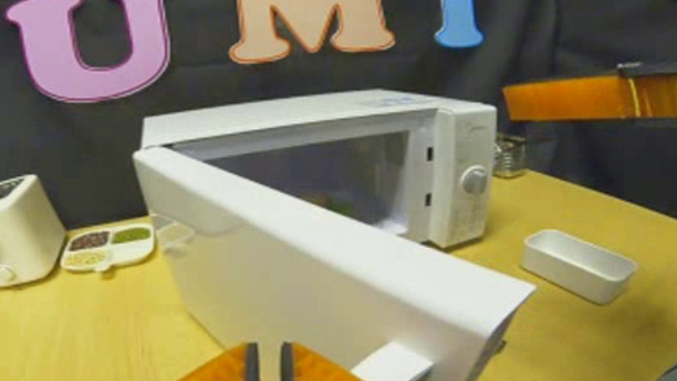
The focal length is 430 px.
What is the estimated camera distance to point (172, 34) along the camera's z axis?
638mm

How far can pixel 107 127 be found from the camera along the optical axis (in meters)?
0.651

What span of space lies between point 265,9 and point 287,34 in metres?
0.068

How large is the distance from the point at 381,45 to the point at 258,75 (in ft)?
0.889

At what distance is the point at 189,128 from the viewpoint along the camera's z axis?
0.420m

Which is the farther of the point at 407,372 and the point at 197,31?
the point at 197,31

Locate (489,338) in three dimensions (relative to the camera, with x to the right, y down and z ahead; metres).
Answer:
(0.046, 0.049, 0.111)

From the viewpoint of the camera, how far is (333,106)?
1.679 feet

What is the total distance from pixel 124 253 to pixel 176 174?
410mm

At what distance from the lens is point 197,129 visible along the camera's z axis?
40.8 cm

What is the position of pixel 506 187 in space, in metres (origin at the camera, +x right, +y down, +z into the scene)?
(0.348, -0.008, 0.809)

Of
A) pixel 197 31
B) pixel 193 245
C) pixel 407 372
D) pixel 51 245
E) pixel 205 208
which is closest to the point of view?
pixel 407 372

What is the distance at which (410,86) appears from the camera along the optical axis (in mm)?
880

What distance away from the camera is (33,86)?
0.564 m

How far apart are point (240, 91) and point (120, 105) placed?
22.1 centimetres

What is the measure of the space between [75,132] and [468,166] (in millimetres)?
647

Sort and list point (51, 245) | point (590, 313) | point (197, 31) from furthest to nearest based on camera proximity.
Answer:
1. point (197, 31)
2. point (51, 245)
3. point (590, 313)

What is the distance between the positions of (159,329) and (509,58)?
99.2 centimetres

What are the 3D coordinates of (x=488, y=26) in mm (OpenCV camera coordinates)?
(386, -452, 915)

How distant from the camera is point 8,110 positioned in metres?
0.556

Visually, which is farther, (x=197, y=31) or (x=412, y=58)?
(x=412, y=58)

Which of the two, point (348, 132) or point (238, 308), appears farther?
point (348, 132)

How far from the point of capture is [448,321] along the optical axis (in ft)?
0.396
